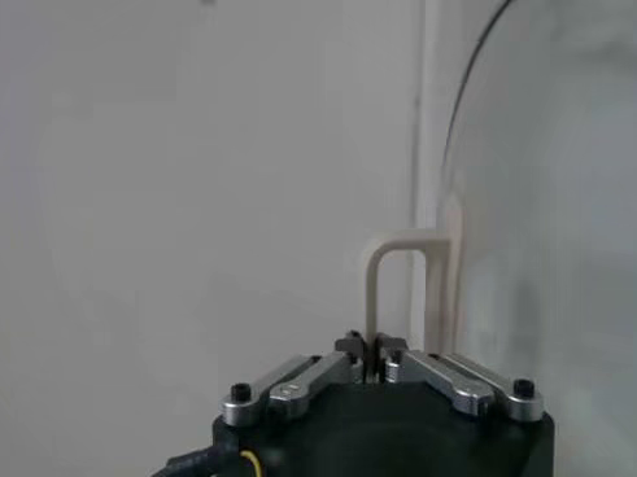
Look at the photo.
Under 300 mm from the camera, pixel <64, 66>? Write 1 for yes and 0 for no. 0
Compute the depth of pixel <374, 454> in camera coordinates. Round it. roughly 13 cm
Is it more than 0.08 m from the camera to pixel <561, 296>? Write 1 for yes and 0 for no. 1
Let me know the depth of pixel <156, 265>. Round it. roughly 61 cm
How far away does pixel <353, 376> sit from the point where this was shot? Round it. roughly 20 cm
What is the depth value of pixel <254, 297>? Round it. roughly 62 cm
